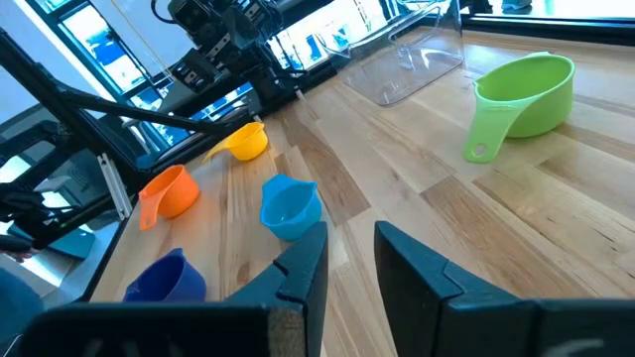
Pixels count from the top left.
Input: Self-check: in my camera frame, up or down to aim at the green cup located at (514, 85)?
Output: up
Input: gripper has to go left to reach the light blue cup located at (292, 206)?
Output: yes
Input: How far does the arm still need to advance before the fingertips are even with the light blue cup located at (292, 206)?
Output: 23.3 cm
Input: How far is the green cup located at (514, 85) laterally from where the fingertips are?
Output: 18.1 cm to the right
